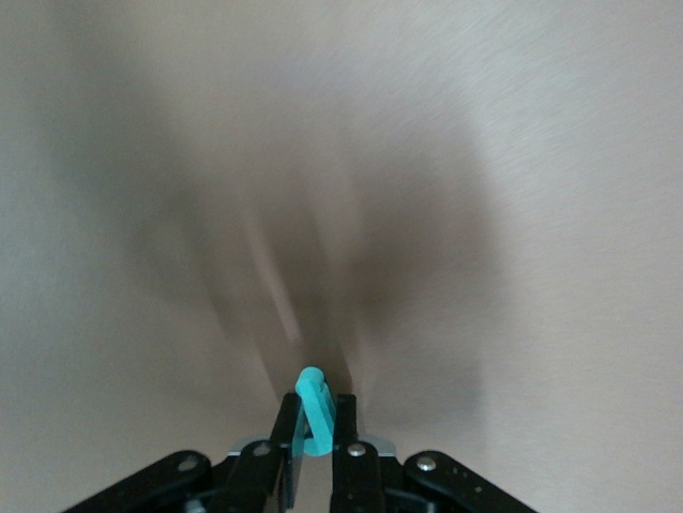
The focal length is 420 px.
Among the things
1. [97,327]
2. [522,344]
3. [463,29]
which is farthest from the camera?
[97,327]

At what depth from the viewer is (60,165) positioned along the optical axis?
156 mm

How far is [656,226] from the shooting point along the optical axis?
5.23 inches

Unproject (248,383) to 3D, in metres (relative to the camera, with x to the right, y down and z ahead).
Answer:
(-0.038, 0.052, 0.168)

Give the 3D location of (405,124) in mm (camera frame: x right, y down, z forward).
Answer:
(21, -43, 136)

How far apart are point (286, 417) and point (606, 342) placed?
115mm

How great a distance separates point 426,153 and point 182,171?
0.284 ft

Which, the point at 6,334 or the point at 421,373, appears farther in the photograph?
the point at 6,334

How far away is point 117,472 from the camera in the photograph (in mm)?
190

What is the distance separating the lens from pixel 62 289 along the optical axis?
16.9 cm

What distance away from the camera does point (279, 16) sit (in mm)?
133

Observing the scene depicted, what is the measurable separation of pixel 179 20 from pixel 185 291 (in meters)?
0.095

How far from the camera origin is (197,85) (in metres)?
0.142

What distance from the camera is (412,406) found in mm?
160

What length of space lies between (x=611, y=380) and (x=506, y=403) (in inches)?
1.47

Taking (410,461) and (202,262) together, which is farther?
(202,262)

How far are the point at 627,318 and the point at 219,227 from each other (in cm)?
14.8

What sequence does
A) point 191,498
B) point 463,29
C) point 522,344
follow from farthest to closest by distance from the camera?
point 522,344 > point 463,29 > point 191,498

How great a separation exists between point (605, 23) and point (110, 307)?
199mm

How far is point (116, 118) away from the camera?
149 millimetres

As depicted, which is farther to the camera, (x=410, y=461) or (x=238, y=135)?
(x=238, y=135)

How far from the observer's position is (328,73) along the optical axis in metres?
0.136

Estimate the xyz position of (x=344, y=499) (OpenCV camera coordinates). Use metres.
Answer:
(0.001, 0.053, 0.089)
